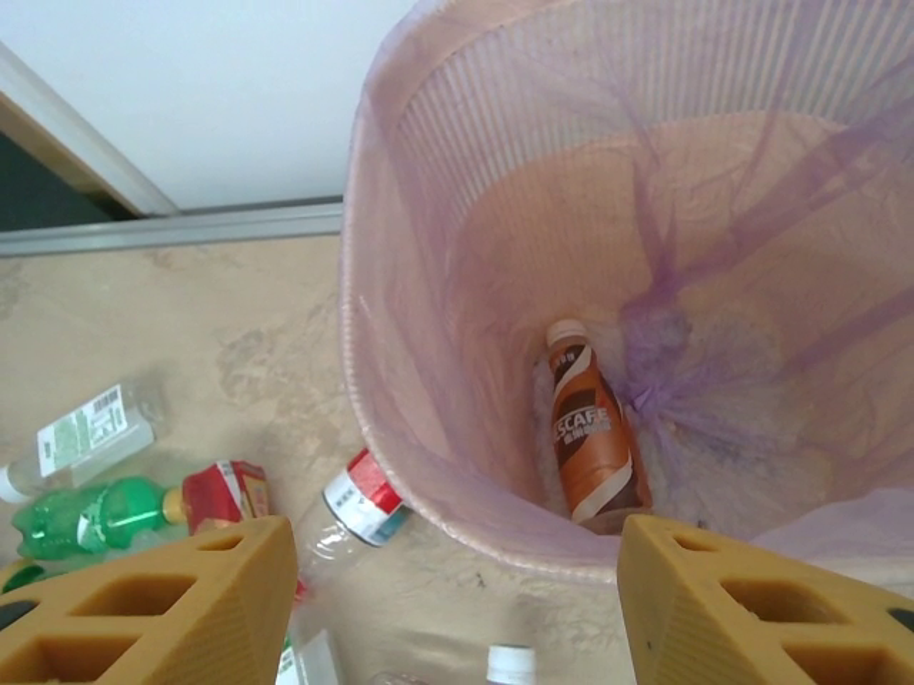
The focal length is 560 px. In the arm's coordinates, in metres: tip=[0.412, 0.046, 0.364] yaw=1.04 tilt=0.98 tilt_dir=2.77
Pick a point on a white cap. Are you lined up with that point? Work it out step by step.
White cap: at (511, 662)
Where the gripper would land if lowered vertically: (505, 572)
Offset right in the picture ≈ -0.040 m
Offset up in the picture ≈ -0.027 m
Picture right, in the arm's axes = (cos(yaw), sin(yaw)) = (cos(1.04), sin(1.04)) = (0.506, 0.862)
Picture up, in the arm's axes = (-sin(yaw), cos(yaw)) = (-0.862, 0.506)
Move = offset right × picture right + offset up × picture up = -0.040 × (0.506, 0.862) + (-0.027) × (-0.862, 0.506) = (0.003, -0.048) m
Target = tip + move = (0.412, 0.046) + (0.003, -0.048) = (0.415, -0.002) m
Distance to move = √(0.003² + (-0.048)²) = 0.048 m
Lined up (within 0.02 m)? 0.048 ≥ 0.02, so no
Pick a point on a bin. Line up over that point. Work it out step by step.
Bin: at (626, 164)
Where the gripper would land if lowered vertically: (505, 572)
Offset right in the picture ≈ 0.058 m
Offset up in the picture ≈ 0.203 m
Picture right, in the arm's axes = (cos(yaw), sin(yaw)) = (cos(1.04), sin(1.04)) = (0.506, 0.862)
Picture up, in the arm's axes = (-sin(yaw), cos(yaw)) = (-0.862, 0.506)
Move = offset right × picture right + offset up × picture up = 0.058 × (0.506, 0.862) + 0.203 × (-0.862, 0.506) = (-0.146, 0.153) m
Target = tip + move = (0.412, 0.046) + (-0.146, 0.153) = (0.266, 0.199) m
Distance to move = √((-0.146)² + 0.153²) = 0.211 m
Lined up already (within 0.02 m)? 0.211 ≥ 0.02, so no
